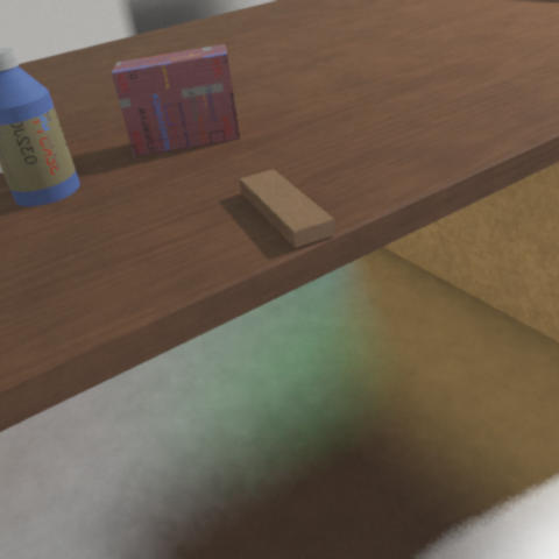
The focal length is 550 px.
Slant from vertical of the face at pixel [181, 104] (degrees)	0°
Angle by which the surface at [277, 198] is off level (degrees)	0°
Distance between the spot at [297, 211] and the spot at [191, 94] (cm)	22.6cm
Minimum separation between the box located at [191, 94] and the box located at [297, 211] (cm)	12.7cm
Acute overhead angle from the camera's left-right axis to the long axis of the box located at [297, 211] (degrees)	66°
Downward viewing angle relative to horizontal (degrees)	34°
